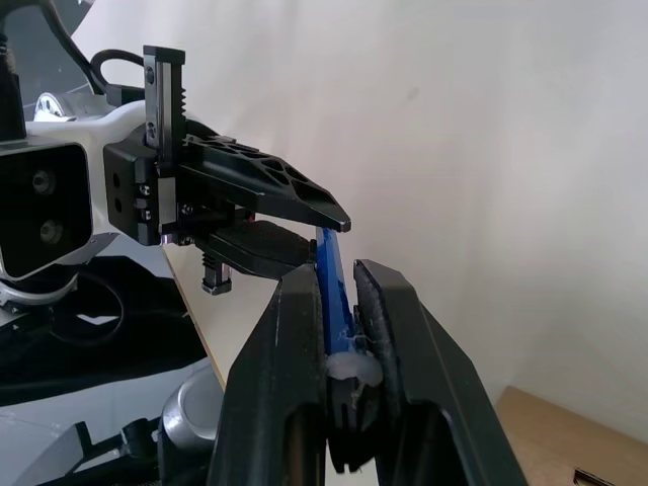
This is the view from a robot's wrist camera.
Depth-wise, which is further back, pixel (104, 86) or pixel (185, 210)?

pixel (104, 86)

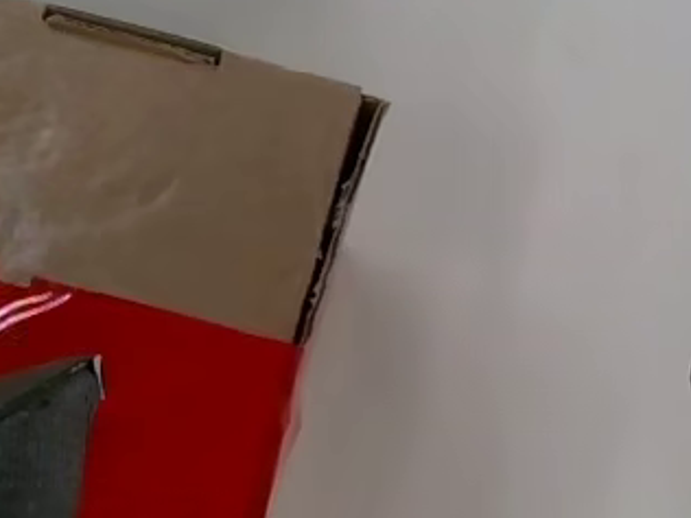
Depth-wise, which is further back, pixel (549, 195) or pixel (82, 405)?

pixel (549, 195)

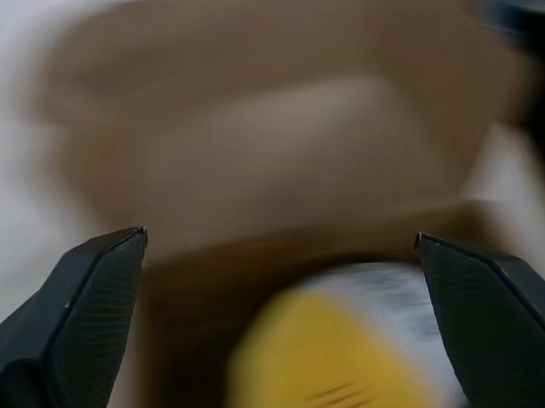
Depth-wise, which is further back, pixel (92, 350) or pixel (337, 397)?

pixel (337, 397)

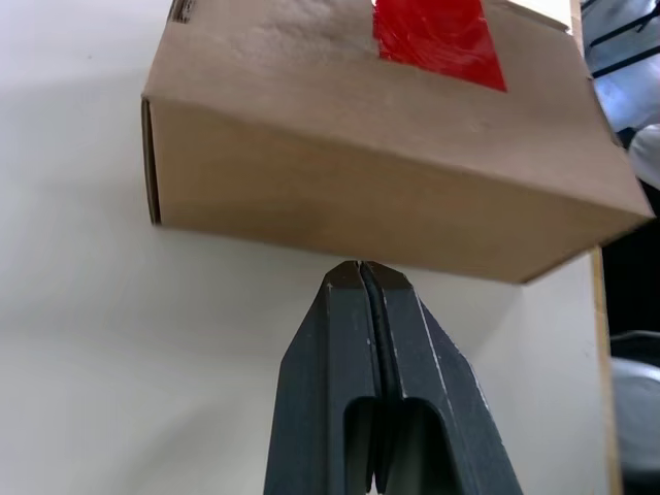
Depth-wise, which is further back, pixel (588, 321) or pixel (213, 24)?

pixel (588, 321)

